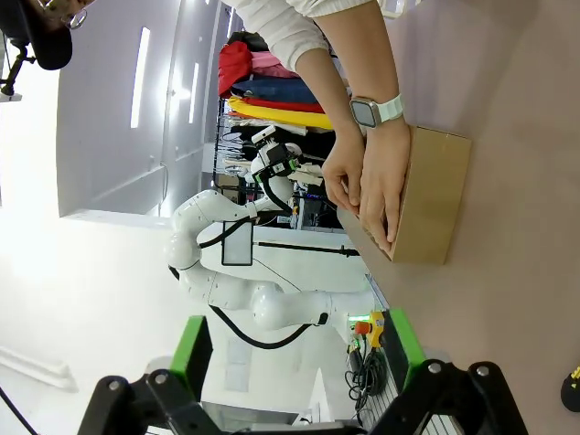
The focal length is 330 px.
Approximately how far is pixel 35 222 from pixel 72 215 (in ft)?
1.03

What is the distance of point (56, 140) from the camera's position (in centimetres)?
181.3

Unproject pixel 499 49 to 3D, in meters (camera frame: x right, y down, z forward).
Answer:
(0.249, -0.201, 0.301)

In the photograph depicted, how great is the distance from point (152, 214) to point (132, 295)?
85.97 inches

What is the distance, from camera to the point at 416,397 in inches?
3.10

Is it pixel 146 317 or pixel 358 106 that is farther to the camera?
pixel 146 317

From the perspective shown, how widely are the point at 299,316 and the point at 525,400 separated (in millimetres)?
803

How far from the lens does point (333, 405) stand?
1086 mm

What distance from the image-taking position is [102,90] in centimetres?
232.5

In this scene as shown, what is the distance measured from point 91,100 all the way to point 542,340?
287.8 centimetres

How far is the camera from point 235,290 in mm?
1026

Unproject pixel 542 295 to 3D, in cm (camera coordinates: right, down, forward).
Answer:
(23.2, 7.0, 23.4)

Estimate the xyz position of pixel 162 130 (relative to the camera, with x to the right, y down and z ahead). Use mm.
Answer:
(-1678, -1155, 4036)

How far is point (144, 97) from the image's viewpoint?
3.26 m

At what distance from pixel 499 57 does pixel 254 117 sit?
1.78 metres

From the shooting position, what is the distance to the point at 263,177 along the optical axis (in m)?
0.94

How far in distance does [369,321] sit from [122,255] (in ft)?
5.51

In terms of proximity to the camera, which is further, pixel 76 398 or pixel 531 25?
pixel 76 398

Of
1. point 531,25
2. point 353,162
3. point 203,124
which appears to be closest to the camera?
point 531,25

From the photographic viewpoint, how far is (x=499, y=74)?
308mm

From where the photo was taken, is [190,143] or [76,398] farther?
[190,143]

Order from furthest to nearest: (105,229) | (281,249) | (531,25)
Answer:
(105,229), (281,249), (531,25)

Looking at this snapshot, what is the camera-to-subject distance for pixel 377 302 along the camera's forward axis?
3.250ft
